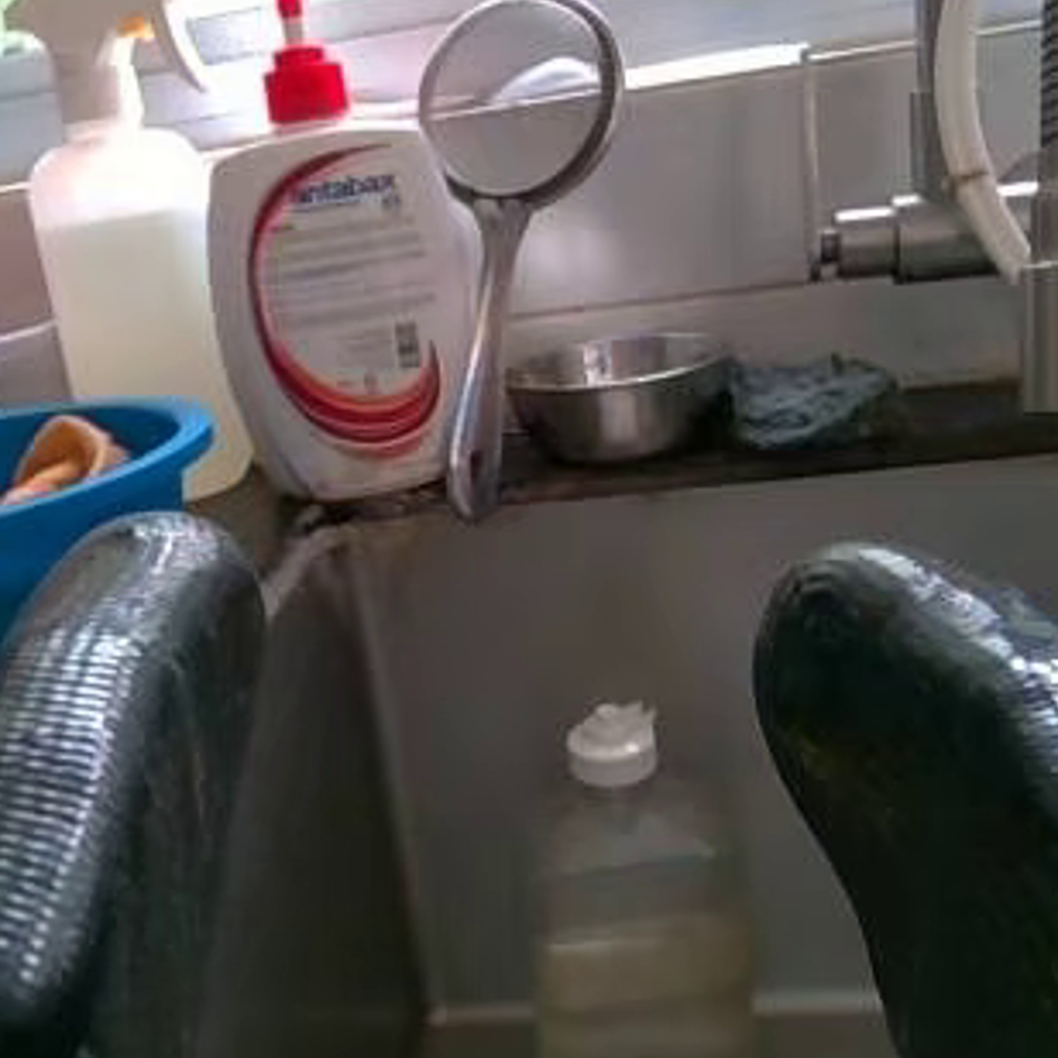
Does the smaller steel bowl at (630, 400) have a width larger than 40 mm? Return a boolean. True
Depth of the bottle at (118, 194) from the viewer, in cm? 51 cm
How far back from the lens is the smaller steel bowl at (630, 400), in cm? 48 cm
